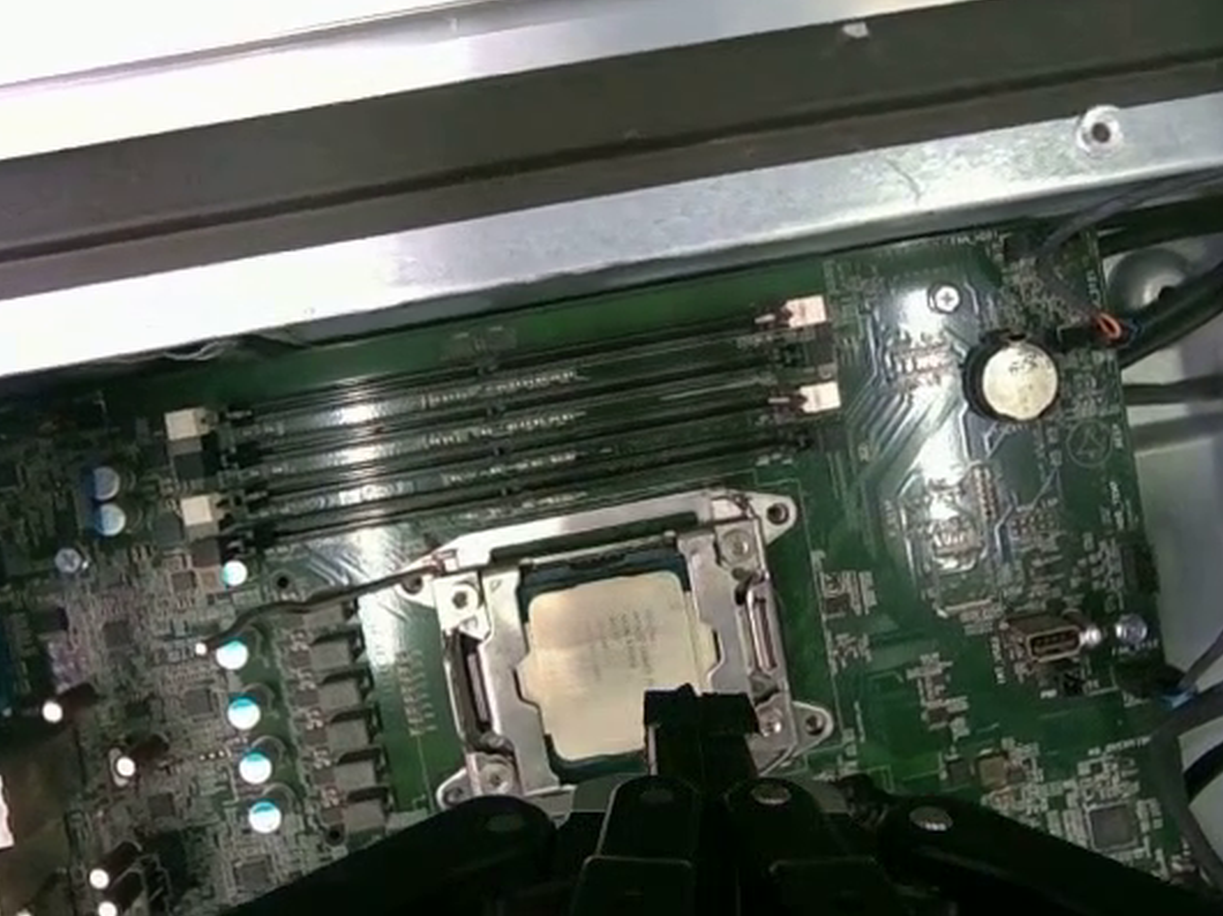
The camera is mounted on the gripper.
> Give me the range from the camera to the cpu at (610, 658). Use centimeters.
I'd estimate 22.9 cm.
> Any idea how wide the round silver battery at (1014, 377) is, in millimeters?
That'd be about 25 mm.
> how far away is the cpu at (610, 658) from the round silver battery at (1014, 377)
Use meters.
They're about 0.126 m apart.
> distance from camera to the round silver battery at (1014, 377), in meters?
Maybe 0.235 m.
